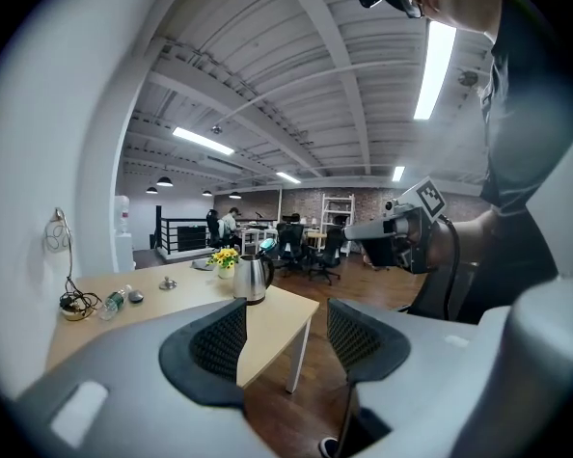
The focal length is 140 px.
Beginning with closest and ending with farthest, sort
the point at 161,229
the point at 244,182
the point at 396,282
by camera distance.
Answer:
the point at 396,282, the point at 161,229, the point at 244,182

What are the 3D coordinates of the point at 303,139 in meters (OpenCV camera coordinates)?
(0.399, -2.118, 3.128)

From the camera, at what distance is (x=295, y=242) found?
9.153 feet

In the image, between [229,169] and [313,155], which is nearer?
[313,155]

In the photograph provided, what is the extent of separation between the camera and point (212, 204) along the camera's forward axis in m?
6.161

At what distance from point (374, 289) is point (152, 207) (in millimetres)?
7511

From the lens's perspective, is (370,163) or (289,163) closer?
(370,163)

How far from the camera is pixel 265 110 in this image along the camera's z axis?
215.7cm

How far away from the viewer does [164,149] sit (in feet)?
10.931

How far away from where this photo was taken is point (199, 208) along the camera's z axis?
575.5cm

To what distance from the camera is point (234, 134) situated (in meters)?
2.971

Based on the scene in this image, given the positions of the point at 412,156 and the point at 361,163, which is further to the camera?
the point at 361,163

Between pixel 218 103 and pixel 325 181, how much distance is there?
444.8 cm

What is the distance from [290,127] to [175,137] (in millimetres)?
2613

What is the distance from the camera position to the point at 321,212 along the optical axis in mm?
5421

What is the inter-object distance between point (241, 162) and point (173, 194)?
3394mm

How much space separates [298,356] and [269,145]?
4143mm

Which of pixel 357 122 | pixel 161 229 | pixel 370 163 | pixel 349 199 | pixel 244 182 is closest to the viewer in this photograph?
pixel 357 122

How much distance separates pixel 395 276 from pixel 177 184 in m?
8.087

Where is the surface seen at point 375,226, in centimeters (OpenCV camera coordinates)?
(14.1, -0.5, 21.0)

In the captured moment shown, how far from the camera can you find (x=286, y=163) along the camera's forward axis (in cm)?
480.7

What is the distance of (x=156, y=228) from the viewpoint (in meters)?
3.373

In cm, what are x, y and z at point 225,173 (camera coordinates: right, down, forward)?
(-236.6, -218.3, 522.0)
